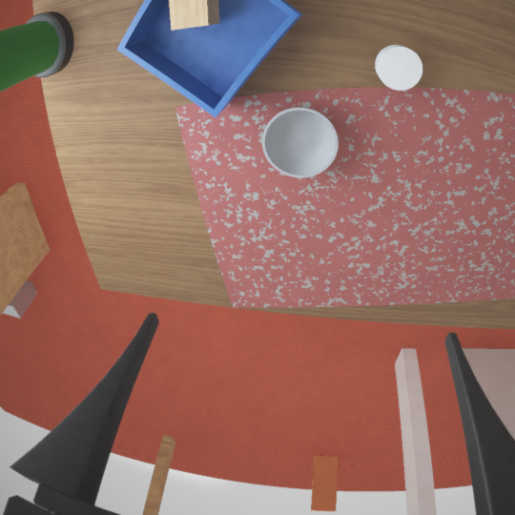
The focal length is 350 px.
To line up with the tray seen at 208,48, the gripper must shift left.
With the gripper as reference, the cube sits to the left.
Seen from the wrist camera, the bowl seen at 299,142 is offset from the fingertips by 2.6 cm to the left.
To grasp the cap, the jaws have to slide right.
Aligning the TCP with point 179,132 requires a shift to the left.
